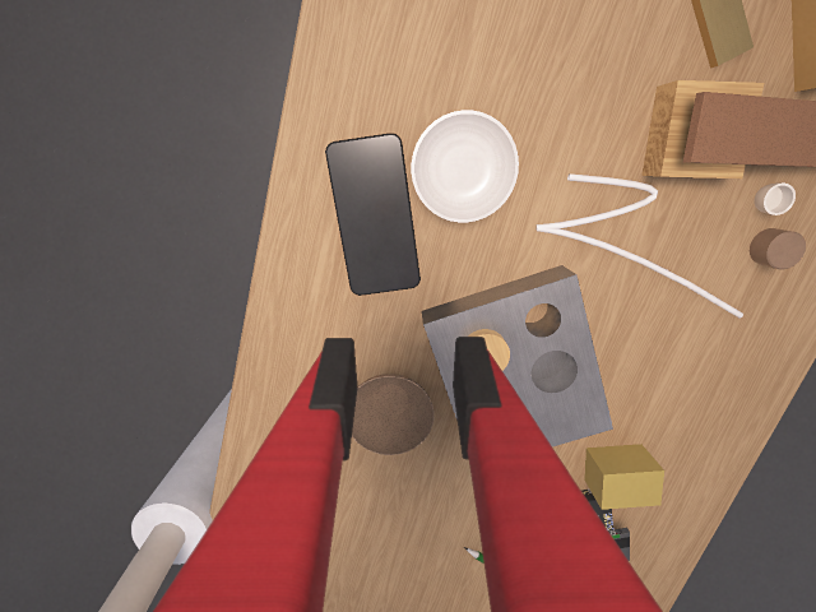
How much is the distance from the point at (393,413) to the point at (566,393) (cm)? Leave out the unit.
19
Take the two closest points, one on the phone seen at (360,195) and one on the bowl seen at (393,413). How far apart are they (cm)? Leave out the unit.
8
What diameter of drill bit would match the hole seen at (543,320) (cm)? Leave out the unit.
3
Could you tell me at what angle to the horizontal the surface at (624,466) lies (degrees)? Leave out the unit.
90
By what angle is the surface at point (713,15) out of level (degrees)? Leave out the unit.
0
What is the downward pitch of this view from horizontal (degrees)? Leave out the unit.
73
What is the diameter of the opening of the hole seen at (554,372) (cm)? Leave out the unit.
5
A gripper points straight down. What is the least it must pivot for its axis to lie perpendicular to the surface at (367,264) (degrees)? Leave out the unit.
0
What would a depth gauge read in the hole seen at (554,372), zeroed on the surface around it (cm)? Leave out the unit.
3
